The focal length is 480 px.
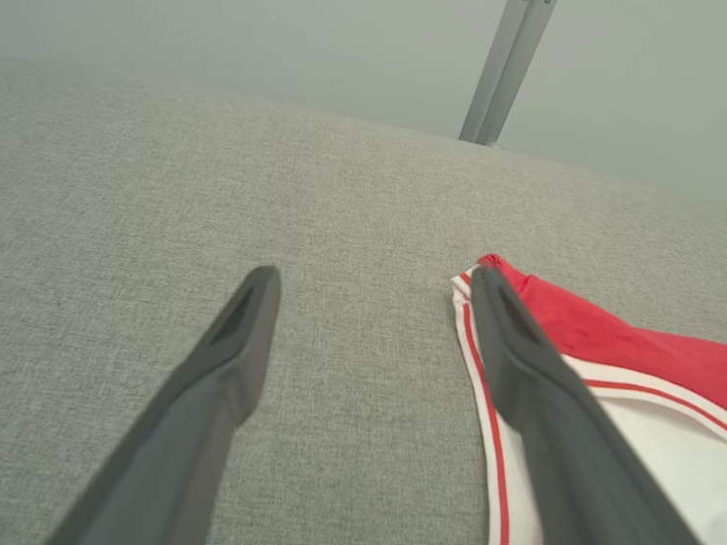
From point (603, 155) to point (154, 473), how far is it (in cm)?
91.5

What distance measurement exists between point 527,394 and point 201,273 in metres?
0.197

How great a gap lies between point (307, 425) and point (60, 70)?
396 mm

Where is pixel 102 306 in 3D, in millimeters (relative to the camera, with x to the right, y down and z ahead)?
(-118, 15, 213)

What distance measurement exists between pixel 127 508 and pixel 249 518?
121 mm

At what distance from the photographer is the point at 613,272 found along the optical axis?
31.9 centimetres

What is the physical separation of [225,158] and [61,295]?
0.149 m

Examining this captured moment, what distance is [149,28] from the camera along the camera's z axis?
2.209 feet

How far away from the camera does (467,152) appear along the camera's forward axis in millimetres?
443

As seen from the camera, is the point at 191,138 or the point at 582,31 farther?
the point at 582,31

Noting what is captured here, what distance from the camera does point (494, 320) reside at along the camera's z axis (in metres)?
0.087

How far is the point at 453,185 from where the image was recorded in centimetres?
36.6

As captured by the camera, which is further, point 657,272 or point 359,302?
point 657,272

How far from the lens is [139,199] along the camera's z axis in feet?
0.894

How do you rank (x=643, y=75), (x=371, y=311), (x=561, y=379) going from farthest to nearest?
(x=643, y=75) → (x=371, y=311) → (x=561, y=379)

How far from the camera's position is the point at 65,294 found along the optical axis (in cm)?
21.4

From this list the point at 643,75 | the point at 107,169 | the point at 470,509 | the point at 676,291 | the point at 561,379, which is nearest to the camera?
the point at 561,379

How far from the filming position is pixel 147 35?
67.9 cm

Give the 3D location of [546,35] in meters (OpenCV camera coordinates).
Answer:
(0.278, -0.359, 0.701)

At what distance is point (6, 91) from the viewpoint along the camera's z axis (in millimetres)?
347

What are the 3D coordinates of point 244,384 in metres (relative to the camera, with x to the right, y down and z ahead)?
(-0.021, 0.020, 0.084)

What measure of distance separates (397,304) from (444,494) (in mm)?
97

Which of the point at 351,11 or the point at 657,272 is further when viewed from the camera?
the point at 351,11
